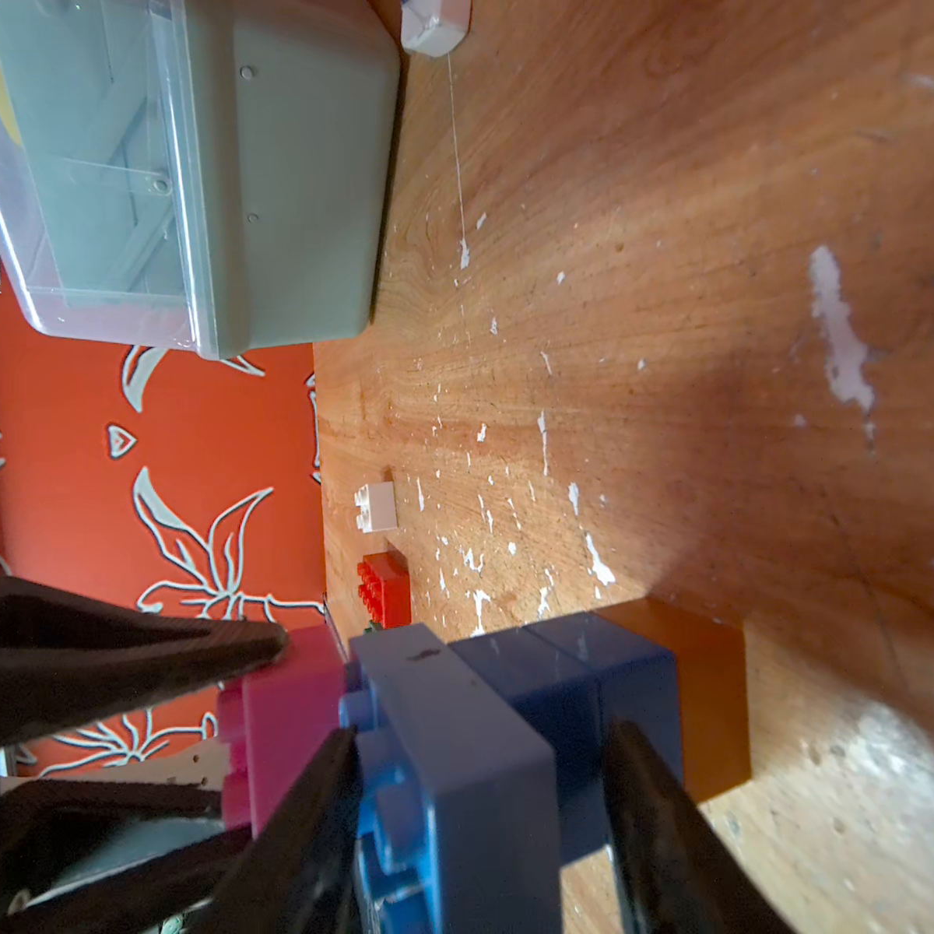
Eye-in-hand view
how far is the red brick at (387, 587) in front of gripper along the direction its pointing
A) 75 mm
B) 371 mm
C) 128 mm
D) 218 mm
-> D) 218 mm
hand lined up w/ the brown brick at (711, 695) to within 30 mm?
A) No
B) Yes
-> A) No
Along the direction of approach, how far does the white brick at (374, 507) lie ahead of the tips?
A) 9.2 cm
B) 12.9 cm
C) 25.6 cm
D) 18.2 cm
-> C) 25.6 cm
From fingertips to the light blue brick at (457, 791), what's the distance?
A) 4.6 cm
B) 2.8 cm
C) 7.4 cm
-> B) 2.8 cm
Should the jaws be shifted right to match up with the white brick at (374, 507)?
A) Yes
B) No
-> B) No
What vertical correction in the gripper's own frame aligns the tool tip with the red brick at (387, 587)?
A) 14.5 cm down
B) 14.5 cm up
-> A) 14.5 cm down
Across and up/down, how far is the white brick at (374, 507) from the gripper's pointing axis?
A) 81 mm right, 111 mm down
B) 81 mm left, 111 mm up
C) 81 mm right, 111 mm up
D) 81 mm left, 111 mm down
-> D) 81 mm left, 111 mm down
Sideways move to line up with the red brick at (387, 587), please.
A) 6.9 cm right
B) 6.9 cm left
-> B) 6.9 cm left
